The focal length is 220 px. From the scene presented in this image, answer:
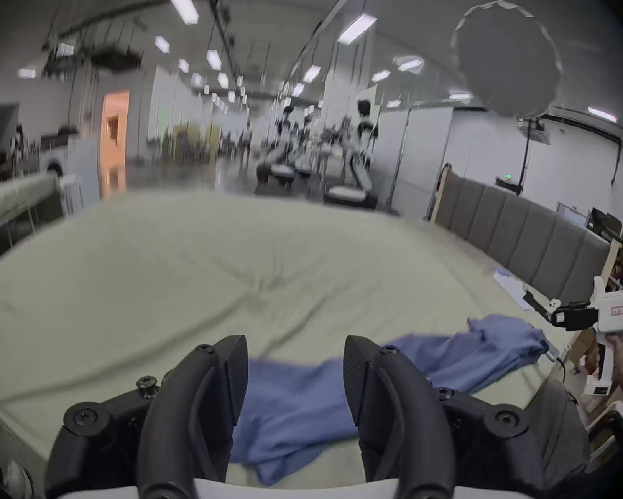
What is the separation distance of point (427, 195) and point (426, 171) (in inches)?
13.43

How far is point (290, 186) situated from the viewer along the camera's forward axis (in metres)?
4.020

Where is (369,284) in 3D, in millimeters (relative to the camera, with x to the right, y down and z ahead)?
(137, 83, 504)

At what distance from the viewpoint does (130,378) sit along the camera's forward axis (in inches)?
6.82

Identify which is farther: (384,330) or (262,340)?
(384,330)

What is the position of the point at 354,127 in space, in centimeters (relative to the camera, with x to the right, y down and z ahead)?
(55.4, -151.8, 241.7)

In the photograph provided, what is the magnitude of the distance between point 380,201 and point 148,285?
393.7cm

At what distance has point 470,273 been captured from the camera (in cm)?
68.2

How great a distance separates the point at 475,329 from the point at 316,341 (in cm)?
38.1

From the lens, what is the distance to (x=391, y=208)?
3.516 m

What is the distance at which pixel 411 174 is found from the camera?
3.002 metres

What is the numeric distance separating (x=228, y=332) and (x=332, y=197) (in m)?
2.540

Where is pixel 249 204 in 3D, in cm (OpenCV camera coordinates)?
(-27.2, -19.5, 91.0)

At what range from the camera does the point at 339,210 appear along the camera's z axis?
112.9 cm

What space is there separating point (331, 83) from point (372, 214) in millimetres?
5881

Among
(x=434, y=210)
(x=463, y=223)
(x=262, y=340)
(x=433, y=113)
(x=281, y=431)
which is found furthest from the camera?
(x=433, y=113)

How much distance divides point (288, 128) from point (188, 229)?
366.6 centimetres

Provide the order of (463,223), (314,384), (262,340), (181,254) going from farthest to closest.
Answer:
(463,223) → (181,254) → (262,340) → (314,384)

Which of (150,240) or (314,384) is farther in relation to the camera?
(150,240)

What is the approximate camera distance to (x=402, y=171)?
3195 mm

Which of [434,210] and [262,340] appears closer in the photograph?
[262,340]

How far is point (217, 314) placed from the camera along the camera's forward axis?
31.8 centimetres

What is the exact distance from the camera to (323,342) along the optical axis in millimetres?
319
